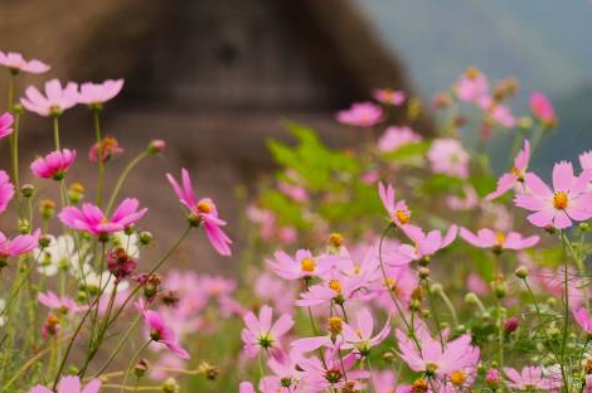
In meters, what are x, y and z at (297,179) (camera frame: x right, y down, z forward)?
(0.00, -0.04, 2.48)

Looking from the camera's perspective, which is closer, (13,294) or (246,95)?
(13,294)

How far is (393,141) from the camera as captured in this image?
2321 mm

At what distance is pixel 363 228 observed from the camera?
2.68 meters

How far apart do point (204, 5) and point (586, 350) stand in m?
6.33

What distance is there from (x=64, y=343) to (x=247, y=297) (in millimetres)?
1239

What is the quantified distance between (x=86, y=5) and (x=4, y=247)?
5974 mm

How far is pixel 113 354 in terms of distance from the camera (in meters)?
1.02

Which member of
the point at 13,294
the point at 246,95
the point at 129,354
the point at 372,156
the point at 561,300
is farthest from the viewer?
the point at 246,95

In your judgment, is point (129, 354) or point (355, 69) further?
point (355, 69)

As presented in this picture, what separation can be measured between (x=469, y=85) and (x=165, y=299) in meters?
1.37

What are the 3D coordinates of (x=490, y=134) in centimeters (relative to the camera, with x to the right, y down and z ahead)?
(43, -14, 245)

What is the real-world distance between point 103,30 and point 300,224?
4.41 meters

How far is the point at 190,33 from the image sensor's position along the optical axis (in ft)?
23.3

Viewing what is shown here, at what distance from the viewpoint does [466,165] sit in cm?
226

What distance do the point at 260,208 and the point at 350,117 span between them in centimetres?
97

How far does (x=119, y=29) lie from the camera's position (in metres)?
6.52

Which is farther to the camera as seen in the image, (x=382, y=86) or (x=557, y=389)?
(x=382, y=86)

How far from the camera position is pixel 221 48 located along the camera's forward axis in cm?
726

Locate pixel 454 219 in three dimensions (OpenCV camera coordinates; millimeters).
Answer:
(381, 56, 2673)

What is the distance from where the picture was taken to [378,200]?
197cm

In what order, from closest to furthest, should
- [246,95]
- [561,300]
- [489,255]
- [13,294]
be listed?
[13,294] < [561,300] < [489,255] < [246,95]

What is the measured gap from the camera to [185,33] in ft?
23.3
